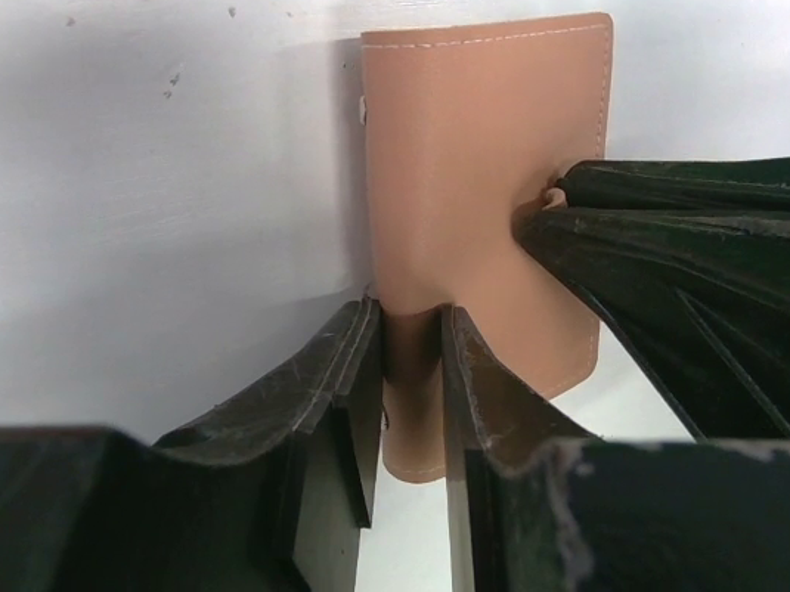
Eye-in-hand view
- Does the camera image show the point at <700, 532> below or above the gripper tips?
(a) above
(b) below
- b
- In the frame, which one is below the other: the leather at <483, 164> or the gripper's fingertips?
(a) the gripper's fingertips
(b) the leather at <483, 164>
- a
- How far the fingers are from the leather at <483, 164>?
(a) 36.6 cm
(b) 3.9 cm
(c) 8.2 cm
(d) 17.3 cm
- b
